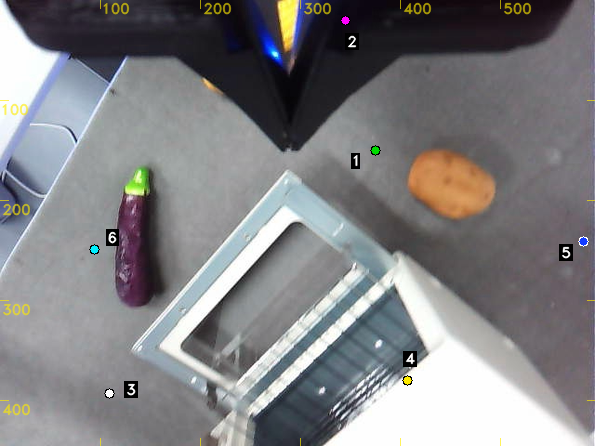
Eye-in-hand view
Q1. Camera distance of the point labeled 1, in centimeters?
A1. ~47.5cm.

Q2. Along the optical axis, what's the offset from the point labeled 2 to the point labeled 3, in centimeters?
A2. ~52.2cm.

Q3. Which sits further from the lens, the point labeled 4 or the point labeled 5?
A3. The point labeled 5.

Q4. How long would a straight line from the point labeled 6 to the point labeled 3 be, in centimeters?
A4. ~21.4cm.

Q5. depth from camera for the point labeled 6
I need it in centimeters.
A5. ~51.3cm.

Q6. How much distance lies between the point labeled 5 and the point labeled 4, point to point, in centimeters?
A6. ~33.7cm.

